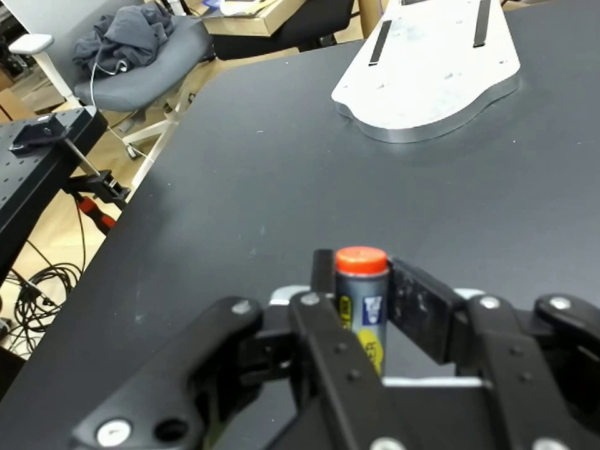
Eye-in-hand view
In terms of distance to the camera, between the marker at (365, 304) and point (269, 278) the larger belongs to point (269, 278).
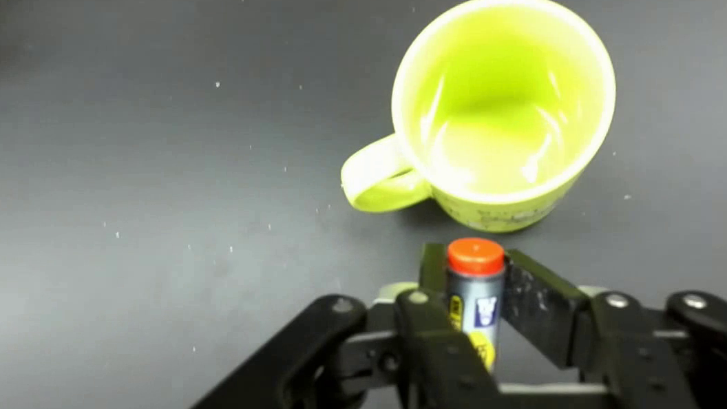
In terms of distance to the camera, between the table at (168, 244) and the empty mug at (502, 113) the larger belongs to the table.
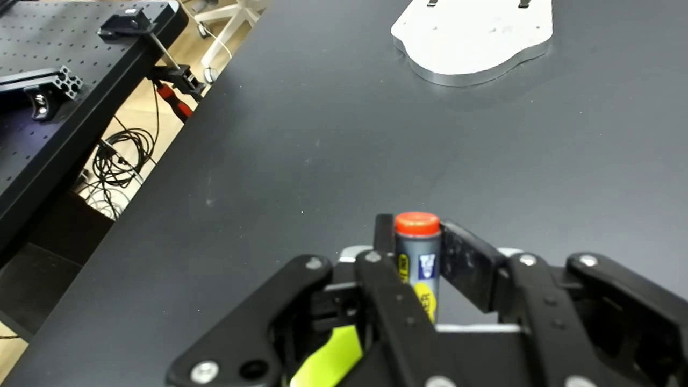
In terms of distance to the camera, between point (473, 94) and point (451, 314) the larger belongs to point (473, 94).
